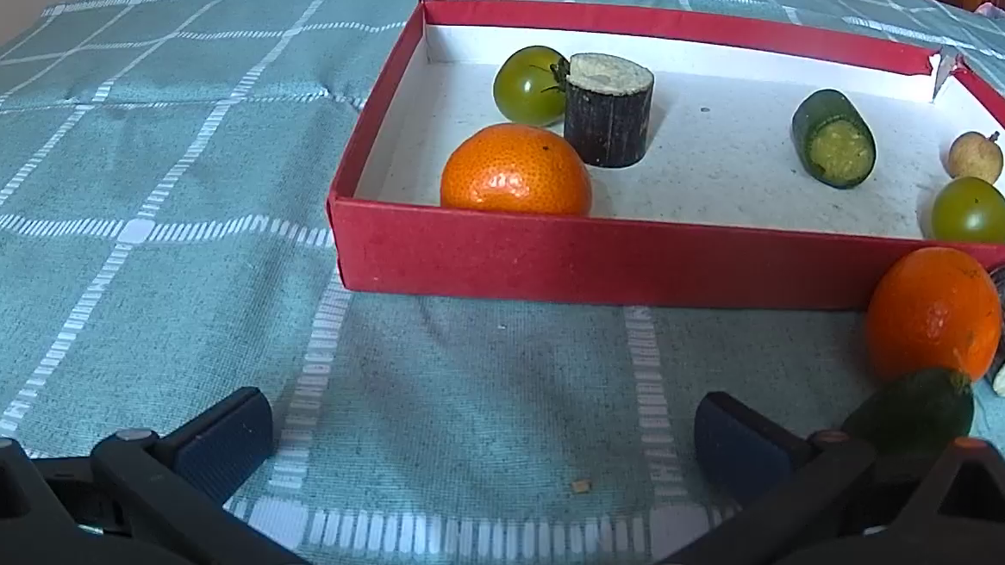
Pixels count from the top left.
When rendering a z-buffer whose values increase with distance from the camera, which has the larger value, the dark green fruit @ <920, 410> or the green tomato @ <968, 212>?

the green tomato

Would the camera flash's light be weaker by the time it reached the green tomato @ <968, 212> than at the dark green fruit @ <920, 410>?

yes

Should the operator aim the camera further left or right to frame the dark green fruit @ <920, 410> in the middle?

right

